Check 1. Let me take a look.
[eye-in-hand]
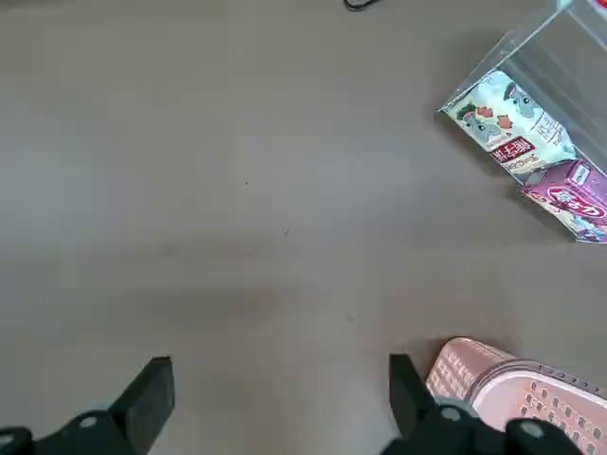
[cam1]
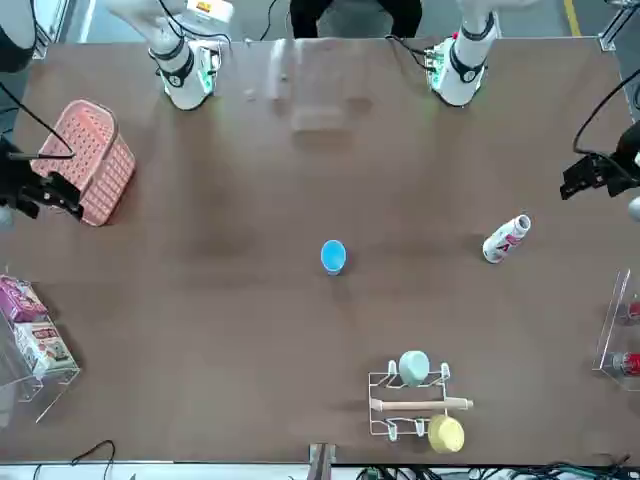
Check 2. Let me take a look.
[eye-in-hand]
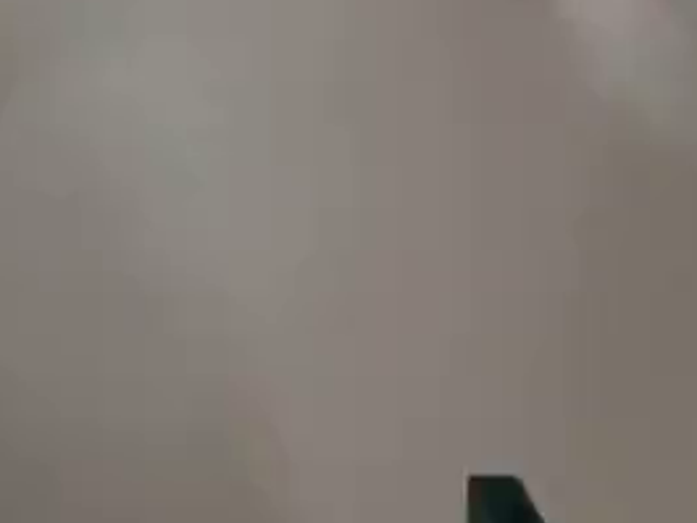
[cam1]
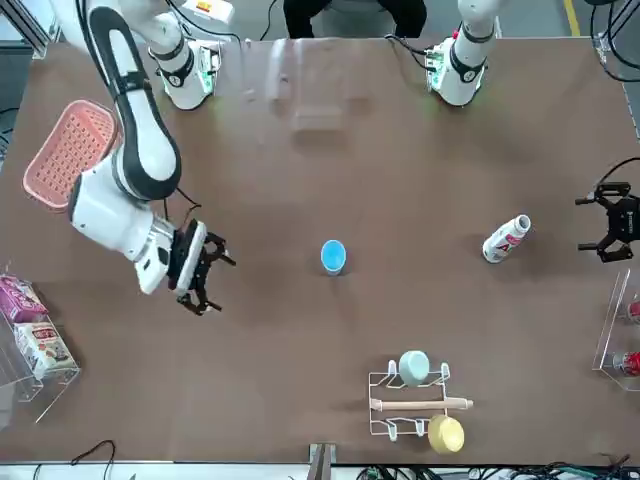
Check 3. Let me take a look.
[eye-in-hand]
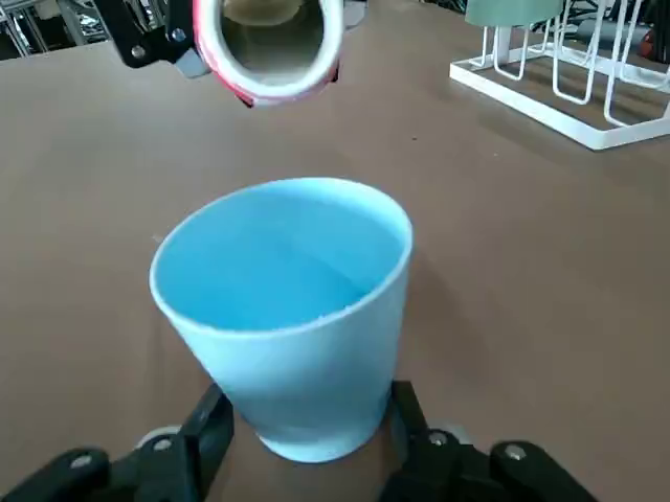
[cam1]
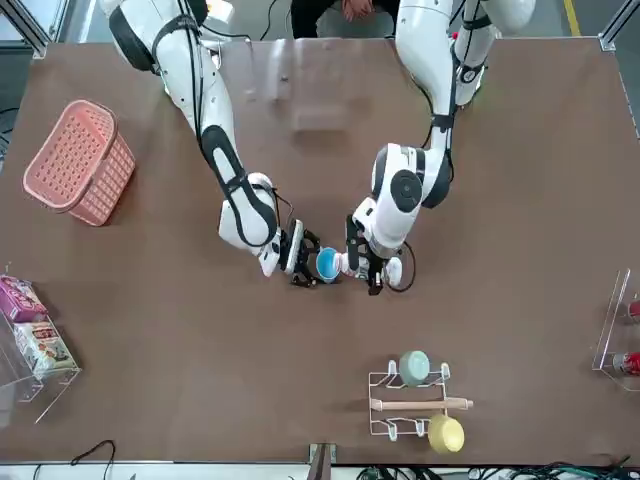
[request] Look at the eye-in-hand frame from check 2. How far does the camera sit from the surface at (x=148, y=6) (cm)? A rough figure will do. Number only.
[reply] 49
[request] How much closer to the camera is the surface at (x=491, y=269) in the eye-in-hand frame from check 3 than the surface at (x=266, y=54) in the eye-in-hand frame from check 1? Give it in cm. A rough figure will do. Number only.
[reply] 35
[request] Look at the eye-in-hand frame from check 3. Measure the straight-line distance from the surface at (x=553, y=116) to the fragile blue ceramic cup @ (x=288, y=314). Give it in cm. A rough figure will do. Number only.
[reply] 29
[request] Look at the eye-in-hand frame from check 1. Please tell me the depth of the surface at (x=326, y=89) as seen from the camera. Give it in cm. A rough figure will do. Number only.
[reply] 58
